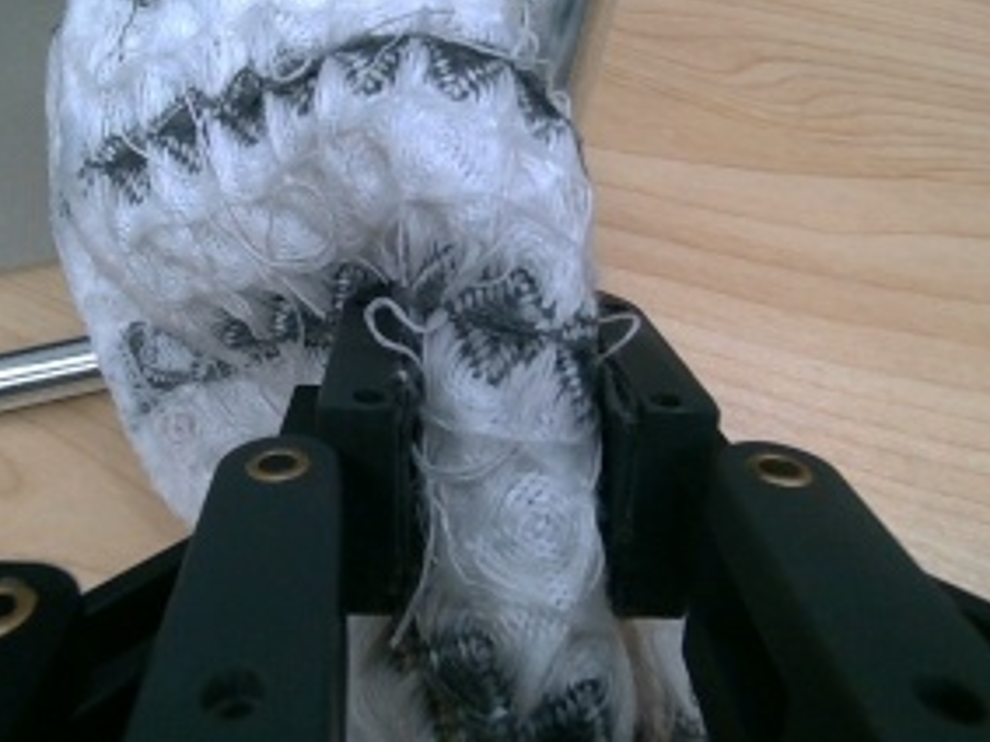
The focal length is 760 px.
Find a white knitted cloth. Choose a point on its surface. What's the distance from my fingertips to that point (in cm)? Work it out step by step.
Where the fingertips would meet: pixel (482, 366), depth ≈ 11.2 cm
White knitted cloth: pixel (316, 141), depth ≈ 8.1 cm
Forward = object depth − fingertip depth = 8.1 − 11.2 = -3.1 cm
Right of the fingertips ≈ -2.0 cm
Down from the fingertips ≈ -2.6 cm
Straight-line distance = √(forward² + right² + down²) = √((-3.1)² + (-2.0)² + (-2.6)²) = 4.5 cm
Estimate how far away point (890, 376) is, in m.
0.140
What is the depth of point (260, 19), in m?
0.087
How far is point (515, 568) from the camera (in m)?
0.077
